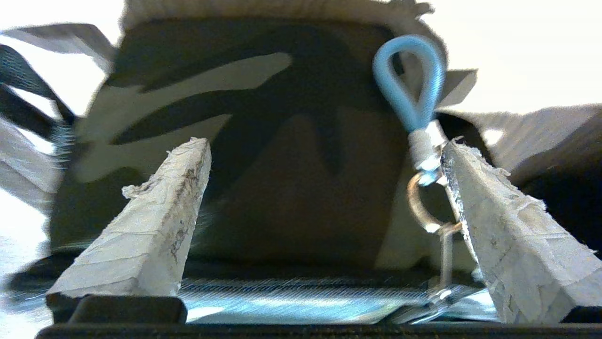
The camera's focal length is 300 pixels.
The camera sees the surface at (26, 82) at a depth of 10.0in.
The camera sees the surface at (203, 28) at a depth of 7.5in.
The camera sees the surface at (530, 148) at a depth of 12.5in.
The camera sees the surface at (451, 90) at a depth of 10.4in.
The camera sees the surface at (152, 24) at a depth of 7.7in.
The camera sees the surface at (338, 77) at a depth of 6.9in.
